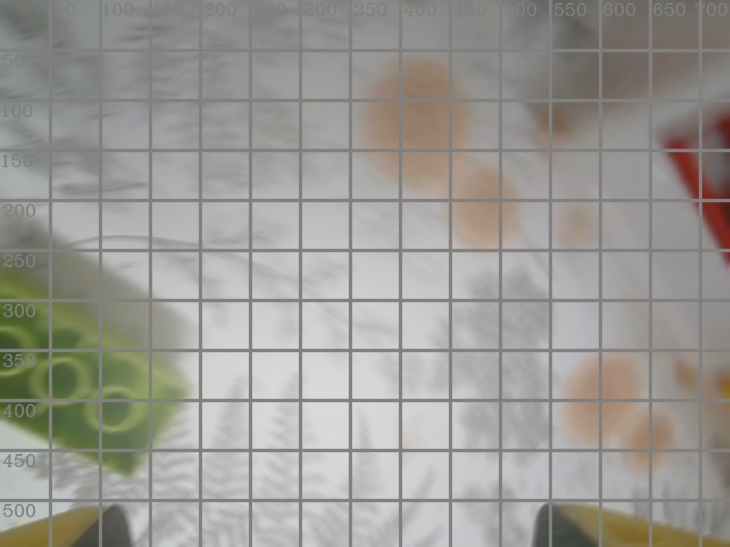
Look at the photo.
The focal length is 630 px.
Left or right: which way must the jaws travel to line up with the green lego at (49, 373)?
Left.
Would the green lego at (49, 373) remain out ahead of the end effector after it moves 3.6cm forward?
Yes.
